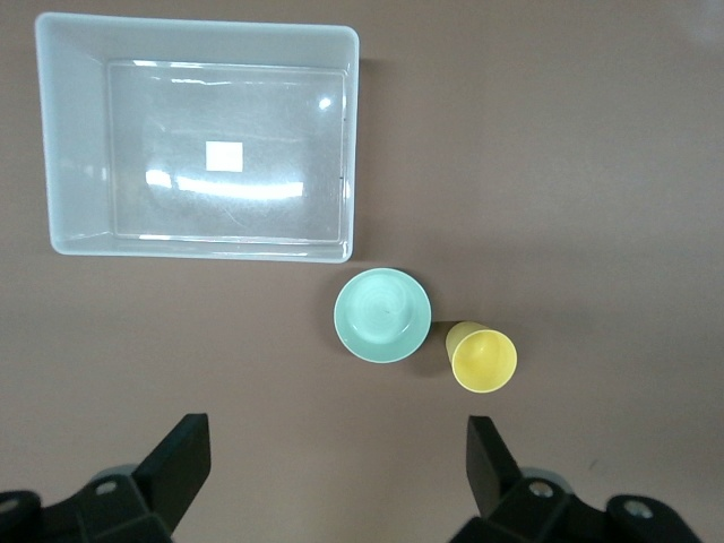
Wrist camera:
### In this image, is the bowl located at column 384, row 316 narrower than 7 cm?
no

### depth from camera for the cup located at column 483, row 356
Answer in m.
0.547 m

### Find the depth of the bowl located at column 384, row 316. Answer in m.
0.579 m

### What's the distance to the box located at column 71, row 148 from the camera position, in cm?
47.7 cm

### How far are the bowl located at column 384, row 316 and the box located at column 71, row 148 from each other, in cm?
41.0 cm

